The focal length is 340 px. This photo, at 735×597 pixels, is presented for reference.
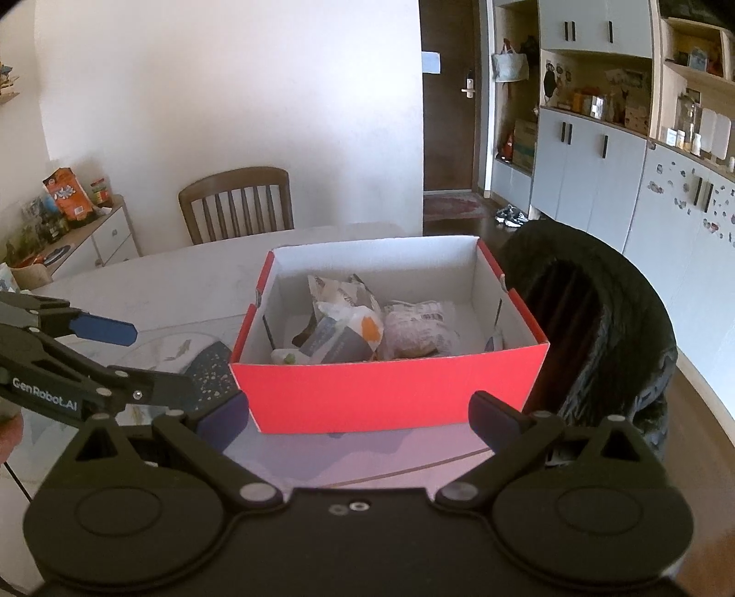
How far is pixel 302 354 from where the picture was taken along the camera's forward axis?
0.31 meters

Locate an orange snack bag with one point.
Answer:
[67, 193]

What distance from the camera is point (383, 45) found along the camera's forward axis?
3.262 ft

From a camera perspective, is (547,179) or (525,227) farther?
(547,179)

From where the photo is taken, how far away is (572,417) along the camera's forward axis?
522 millimetres

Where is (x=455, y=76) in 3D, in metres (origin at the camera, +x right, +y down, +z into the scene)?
(0.837, -2.076, 2.378)

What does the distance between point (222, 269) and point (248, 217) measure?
77.2cm

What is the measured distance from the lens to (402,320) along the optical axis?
14.82 inches

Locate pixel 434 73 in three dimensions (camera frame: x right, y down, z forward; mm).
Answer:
(631, -2045, 2338)

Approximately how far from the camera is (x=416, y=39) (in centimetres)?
99.0

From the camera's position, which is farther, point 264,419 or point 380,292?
point 380,292

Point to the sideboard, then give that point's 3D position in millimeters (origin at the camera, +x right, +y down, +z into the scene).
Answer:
[97, 234], at (-953, -287, 949)

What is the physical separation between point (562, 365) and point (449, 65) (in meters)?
2.88

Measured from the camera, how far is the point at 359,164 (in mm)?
1288

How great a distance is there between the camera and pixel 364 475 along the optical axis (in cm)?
29.8

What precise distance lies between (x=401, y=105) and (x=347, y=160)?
31.4 cm

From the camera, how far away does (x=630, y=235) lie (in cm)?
143.0

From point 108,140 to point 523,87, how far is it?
289.2 centimetres

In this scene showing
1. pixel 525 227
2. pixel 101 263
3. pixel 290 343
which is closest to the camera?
pixel 290 343

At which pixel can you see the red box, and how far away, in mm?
[391, 391], 291 mm
